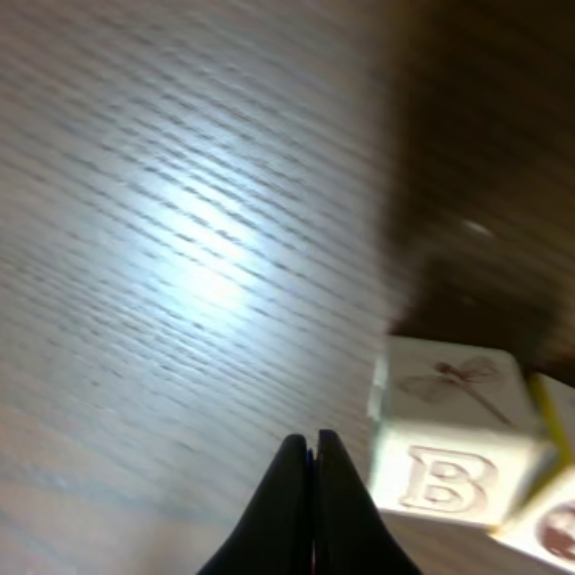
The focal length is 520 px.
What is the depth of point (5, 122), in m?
0.114
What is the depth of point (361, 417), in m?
0.143
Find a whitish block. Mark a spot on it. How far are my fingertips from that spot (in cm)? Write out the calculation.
Where the fingertips would meet: at (300, 475), depth ≈ 9.5 cm
Whitish block: at (460, 446), depth ≈ 10.3 cm
Forward = object depth - fingertip depth = 10.3 - 9.5 = 0.8 cm
Right of the fingertips ≈ 3.2 cm
Down from the fingertips ≈ -0.3 cm
Total distance = √(forward² + right² + down²) = √(0.8² + 3.2² + (-0.3)²) = 3.3 cm
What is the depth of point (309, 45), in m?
0.099
